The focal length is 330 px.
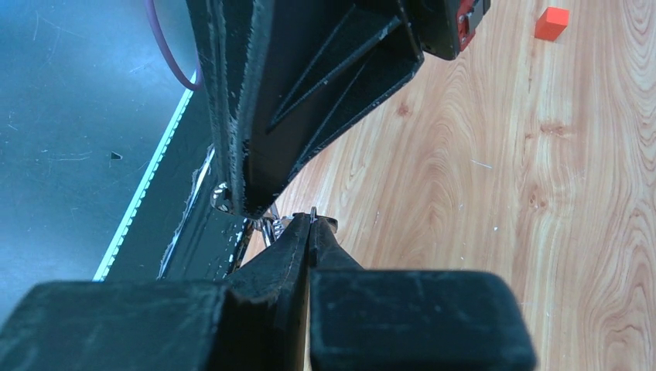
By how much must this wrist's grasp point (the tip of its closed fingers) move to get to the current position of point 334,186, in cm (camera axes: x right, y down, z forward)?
(1.7, -1.5, 20.8)

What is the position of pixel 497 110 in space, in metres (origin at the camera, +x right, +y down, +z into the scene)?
(0.199, -0.084, 0.380)

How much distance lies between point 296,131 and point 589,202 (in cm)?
37.1

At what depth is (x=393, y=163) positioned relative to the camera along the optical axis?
14.29 inches

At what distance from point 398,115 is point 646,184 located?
0.267 metres

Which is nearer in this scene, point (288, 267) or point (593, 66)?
point (288, 267)

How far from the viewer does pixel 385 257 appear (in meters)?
0.331

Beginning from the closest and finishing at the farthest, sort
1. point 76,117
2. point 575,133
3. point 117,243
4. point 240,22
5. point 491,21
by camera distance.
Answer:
point 240,22
point 117,243
point 575,133
point 76,117
point 491,21

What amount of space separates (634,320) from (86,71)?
0.655m

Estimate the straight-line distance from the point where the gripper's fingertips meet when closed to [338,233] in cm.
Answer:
19.5

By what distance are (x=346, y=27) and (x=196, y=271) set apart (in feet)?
1.000

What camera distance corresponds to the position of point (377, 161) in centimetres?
36.5

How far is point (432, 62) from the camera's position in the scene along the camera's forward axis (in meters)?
0.405

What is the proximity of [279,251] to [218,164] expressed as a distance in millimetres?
35

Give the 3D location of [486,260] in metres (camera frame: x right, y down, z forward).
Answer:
(0.160, 0.076, 0.327)

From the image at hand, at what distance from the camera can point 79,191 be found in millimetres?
362

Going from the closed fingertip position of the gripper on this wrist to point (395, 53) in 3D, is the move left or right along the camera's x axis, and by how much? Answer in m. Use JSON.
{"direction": "right", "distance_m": 0.029}

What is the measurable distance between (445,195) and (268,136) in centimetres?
29.1

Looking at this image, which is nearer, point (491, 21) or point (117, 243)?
point (117, 243)

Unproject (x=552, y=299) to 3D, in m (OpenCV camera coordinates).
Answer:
(0.217, 0.110, 0.312)

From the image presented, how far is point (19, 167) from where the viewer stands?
0.374 metres

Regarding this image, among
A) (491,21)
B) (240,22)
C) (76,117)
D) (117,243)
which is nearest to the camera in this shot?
(240,22)

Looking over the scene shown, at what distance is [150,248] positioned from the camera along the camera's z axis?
339 millimetres

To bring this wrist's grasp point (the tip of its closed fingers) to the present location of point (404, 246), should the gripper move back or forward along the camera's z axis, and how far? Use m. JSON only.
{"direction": "forward", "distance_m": 0.184}

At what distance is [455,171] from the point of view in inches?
14.07

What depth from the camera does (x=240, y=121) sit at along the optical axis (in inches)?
3.47
